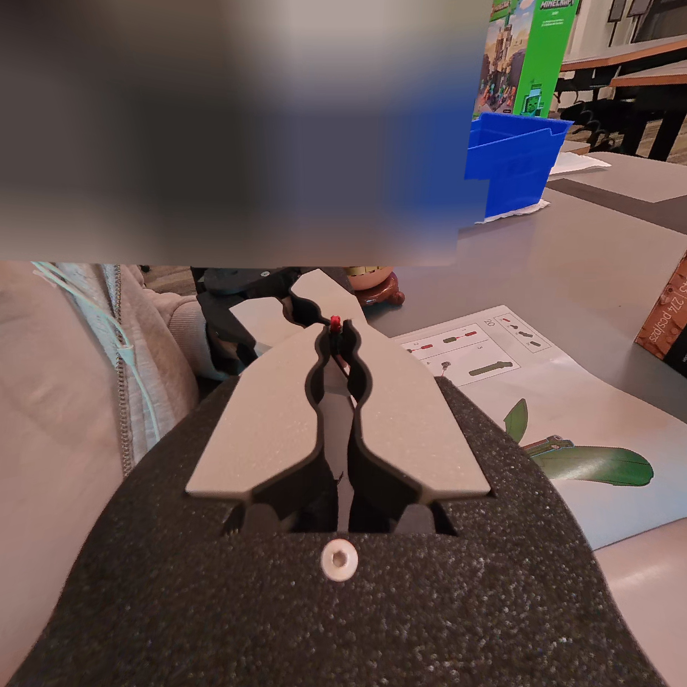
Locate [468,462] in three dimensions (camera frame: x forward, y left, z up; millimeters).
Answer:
(69, -28, -27)

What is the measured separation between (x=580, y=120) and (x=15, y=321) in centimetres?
302.2

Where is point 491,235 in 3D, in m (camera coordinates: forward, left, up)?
(0.430, -0.209, 0.149)

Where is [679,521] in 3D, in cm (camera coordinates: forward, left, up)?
(15.2, -17.0, -9.0)

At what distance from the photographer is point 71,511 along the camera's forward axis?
146 millimetres

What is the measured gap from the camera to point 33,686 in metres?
0.039

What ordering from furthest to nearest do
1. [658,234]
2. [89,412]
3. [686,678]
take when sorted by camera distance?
[658,234] → [89,412] → [686,678]

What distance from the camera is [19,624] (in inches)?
4.70

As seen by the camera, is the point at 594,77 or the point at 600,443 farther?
the point at 594,77

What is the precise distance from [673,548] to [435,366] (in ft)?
0.533

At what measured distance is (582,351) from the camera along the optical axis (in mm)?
248

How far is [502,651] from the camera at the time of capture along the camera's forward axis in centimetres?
4.0

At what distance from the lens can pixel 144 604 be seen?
4.3cm

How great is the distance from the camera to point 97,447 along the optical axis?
0.166 metres

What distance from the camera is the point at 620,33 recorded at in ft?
12.948

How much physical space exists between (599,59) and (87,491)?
8.584 feet

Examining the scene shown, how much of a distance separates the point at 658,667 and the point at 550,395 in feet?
0.454

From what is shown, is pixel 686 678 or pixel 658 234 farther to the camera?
pixel 658 234

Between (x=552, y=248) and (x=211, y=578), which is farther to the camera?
(x=552, y=248)

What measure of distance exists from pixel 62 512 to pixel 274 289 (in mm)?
158

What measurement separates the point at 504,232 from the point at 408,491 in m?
0.465

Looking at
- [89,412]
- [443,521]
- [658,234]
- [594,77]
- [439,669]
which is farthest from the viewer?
[594,77]

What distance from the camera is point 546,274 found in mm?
339
